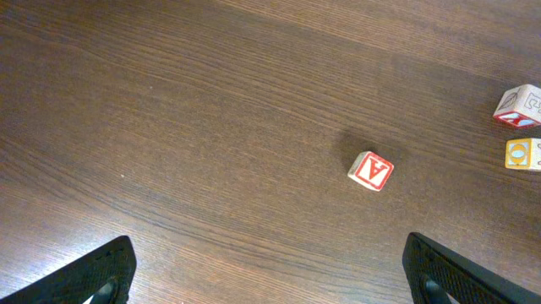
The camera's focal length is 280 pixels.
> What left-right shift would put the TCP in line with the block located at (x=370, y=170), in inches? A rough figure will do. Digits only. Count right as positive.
4
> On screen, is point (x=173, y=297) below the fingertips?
yes
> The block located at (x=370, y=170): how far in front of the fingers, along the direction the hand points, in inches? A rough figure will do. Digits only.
7
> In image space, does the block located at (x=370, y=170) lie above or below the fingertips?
above
